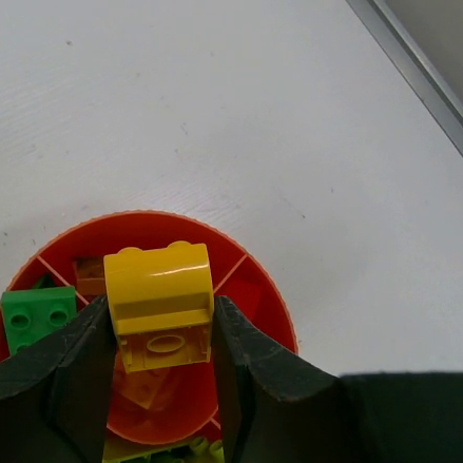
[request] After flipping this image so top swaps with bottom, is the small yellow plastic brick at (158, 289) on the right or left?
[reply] Left.
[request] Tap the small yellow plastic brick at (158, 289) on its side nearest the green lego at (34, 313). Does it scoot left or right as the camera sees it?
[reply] Right.
